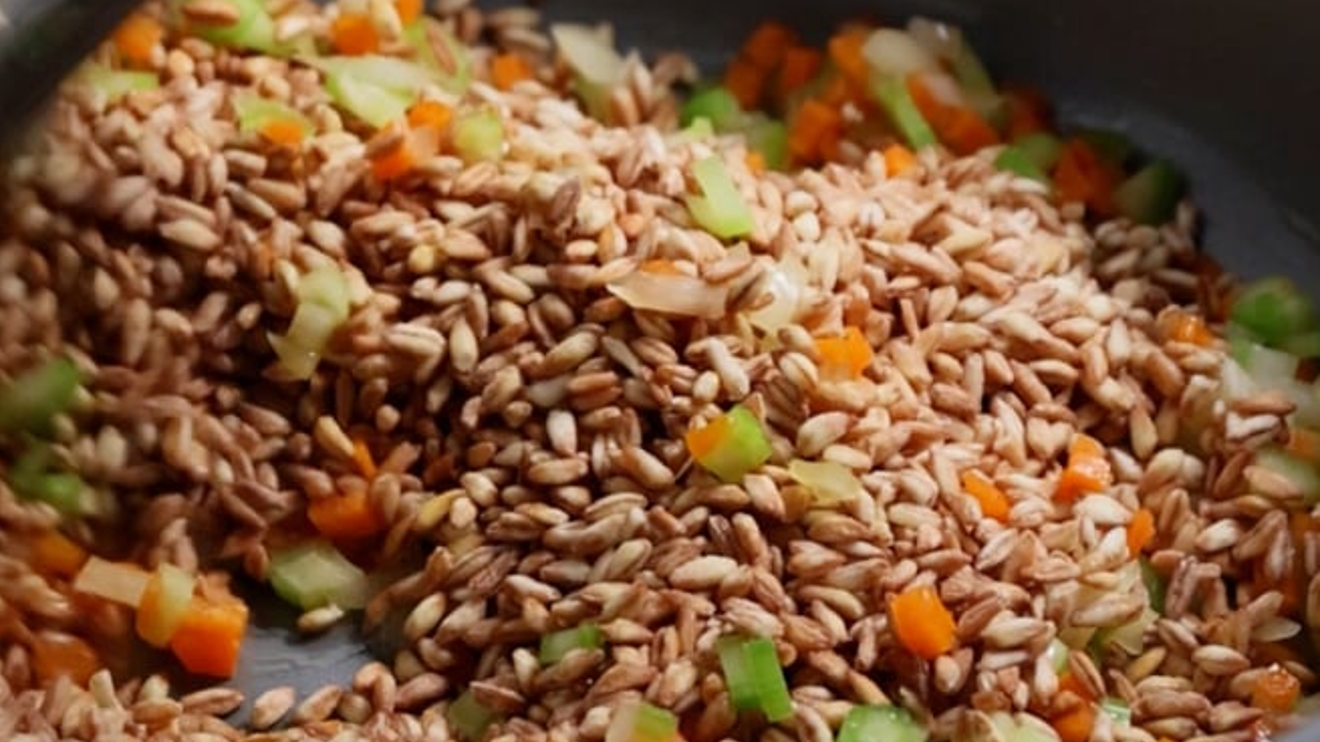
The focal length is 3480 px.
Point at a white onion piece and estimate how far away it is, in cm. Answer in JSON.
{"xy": [672, 295], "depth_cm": 45.1}
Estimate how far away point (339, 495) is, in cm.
46.1
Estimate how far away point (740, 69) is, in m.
0.52
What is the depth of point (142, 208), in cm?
46.8
